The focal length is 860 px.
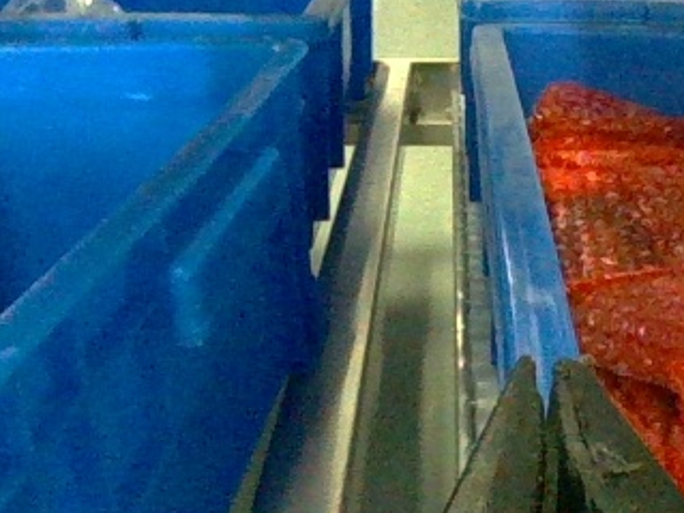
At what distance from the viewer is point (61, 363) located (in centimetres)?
22.1

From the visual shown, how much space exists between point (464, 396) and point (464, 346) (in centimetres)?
4.6

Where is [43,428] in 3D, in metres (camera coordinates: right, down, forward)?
(-0.068, 0.039, 0.216)

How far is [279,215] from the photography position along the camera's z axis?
1.341 feet

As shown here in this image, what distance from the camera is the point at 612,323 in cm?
36.8

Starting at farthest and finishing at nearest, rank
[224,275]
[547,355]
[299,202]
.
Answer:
[299,202] → [224,275] → [547,355]

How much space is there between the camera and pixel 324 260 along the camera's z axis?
2.000 ft

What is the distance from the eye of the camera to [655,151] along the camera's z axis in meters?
0.476

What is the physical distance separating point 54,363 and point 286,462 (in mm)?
243

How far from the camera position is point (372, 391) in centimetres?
51.3

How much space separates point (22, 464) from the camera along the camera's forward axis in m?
0.209

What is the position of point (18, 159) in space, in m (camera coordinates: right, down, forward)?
(-0.177, -0.055, 0.504)

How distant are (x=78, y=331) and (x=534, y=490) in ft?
0.562

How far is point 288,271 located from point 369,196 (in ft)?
0.905

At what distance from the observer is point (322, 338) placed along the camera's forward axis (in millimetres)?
522

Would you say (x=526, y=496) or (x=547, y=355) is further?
(x=547, y=355)

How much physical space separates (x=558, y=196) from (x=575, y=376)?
0.377 metres

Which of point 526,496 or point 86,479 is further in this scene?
point 86,479

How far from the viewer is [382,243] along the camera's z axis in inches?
25.25

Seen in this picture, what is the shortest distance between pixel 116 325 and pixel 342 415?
0.801 feet

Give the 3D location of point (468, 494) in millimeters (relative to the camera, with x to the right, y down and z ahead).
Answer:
(11, 21, 76)

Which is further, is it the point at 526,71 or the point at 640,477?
the point at 526,71

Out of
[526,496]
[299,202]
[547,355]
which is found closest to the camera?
[526,496]
